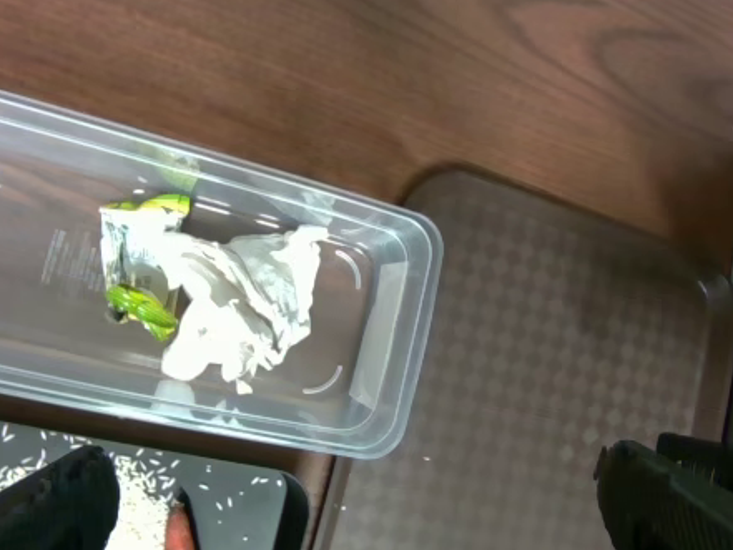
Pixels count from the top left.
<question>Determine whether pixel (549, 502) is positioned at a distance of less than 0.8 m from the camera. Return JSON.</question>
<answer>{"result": true}</answer>
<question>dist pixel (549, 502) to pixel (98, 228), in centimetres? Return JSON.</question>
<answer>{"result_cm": 37.3}</answer>
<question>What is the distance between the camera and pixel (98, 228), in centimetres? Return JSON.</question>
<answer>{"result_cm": 34.0}</answer>
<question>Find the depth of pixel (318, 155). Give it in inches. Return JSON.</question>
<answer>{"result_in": 15.1}</answer>
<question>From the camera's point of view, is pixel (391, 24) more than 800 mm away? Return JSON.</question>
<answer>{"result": false}</answer>
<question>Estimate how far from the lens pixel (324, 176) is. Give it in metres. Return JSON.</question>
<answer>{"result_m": 0.382}</answer>
